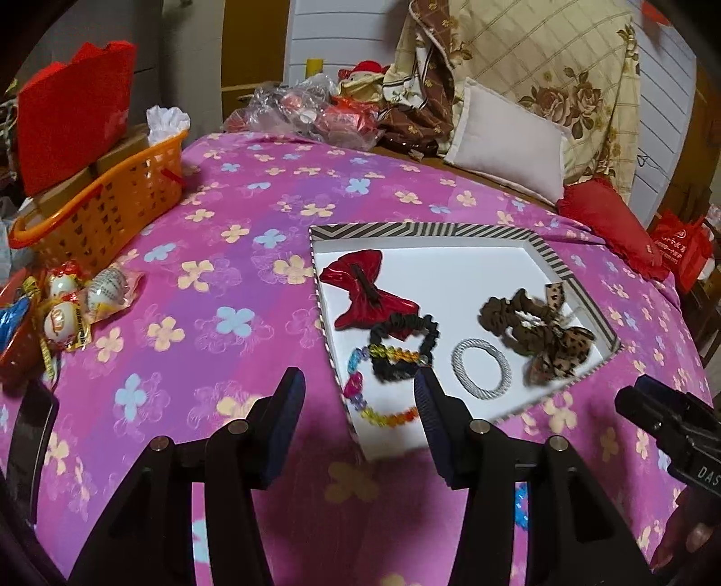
Not the pixel distance, the real one: how far is the red bow located at (365, 289) from the white pillow located at (509, 144)? Give it in cm. Answer in JSON.
Answer: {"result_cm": 76.5}
Does the white pillow located at (509, 144) appear closer to the camera than the red bow located at (365, 289) in this picture? Answer in JSON.
Answer: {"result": false}
How far off is point (436, 80) from point (449, 326)? Give it in cm. Answer in JSON.
Answer: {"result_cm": 80.5}
ok so point (449, 326) and point (272, 509), which one is further away from the camera in this shot
Answer in JSON.
Answer: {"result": "point (449, 326)"}
How far does point (436, 80) lie from the point of view of this shot? Give it in cm. Answer in JSON.
Answer: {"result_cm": 62.2}
From this vantage point, how far off is point (469, 299)? Give it in cm. Answer in JSON.
Answer: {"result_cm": 28.3}
Tell me how far into the scene point (323, 533) sits, measured from the camera. Give it in cm. Answer in JSON.
Answer: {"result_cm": 13.0}
